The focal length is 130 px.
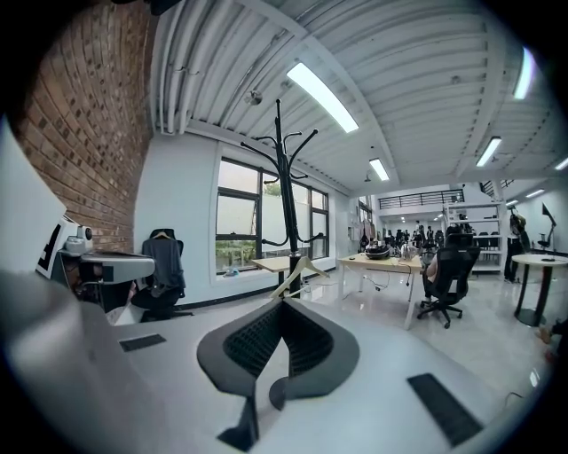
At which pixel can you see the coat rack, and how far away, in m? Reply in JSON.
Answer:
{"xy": [286, 186], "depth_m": 0.584}

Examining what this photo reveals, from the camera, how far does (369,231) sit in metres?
4.590

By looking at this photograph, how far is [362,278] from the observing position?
86.54 inches

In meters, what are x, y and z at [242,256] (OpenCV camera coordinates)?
(-0.801, 0.528, 2.460)

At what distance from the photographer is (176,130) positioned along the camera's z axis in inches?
51.24

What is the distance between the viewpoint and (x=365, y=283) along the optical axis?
2572 millimetres

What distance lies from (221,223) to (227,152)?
1245mm

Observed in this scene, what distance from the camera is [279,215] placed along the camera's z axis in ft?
9.989

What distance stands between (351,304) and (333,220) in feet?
9.046

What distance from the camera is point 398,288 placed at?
6.638ft

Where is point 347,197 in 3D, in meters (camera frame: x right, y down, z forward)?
(2.328, -1.184, 4.636)

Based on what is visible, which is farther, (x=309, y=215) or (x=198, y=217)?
(x=309, y=215)

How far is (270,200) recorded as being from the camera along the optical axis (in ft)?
9.491

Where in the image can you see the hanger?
(300, 267)

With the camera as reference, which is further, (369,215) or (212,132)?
(369,215)

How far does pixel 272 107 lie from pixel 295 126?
20.98 inches

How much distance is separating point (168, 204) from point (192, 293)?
4.228 feet

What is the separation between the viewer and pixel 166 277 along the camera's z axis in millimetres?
1161

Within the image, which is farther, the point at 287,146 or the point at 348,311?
the point at 287,146
